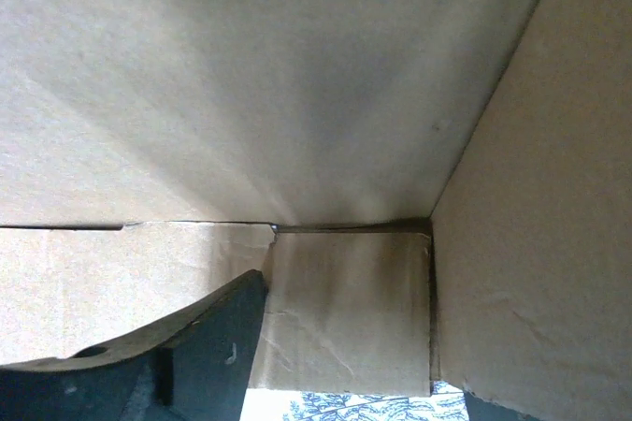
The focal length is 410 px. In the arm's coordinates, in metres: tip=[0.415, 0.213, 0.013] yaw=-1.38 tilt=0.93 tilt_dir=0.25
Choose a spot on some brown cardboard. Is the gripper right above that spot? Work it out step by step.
Brown cardboard: pixel (589, 218)
Spot straight below the gripper: (354, 276)
Error right in the image ≈ 0.044 m
Error up in the image ≈ 0.015 m
Image right, in the arm's axes = (cos(yaw), sin(yaw)) = (cos(-1.38), sin(-1.38)) = (0.190, -0.982)
Image up, in the arm's axes = (-sin(yaw), cos(yaw)) = (0.982, 0.190)
Move = error right × image right + error up × image up = 0.044 × (0.190, -0.982) + 0.015 × (0.982, 0.190) = (0.023, -0.040) m
Goal = tip + move = (0.415, 0.213) + (0.023, -0.040) = (0.438, 0.173) m
Length of the move = √(0.023² + (-0.040)²) = 0.046 m
Lined up (within 0.02 m)? 0.046 ≥ 0.02, so no
